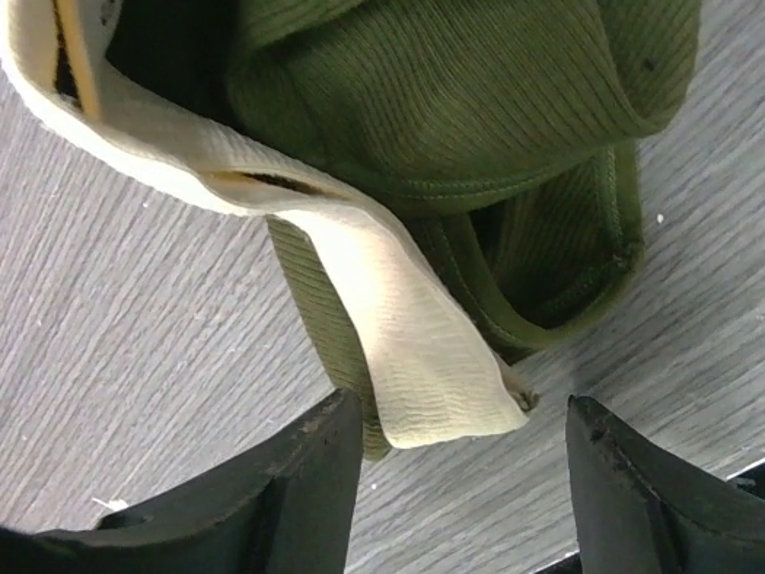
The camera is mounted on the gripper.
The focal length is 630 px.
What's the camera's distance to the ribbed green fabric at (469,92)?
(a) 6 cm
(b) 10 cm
b
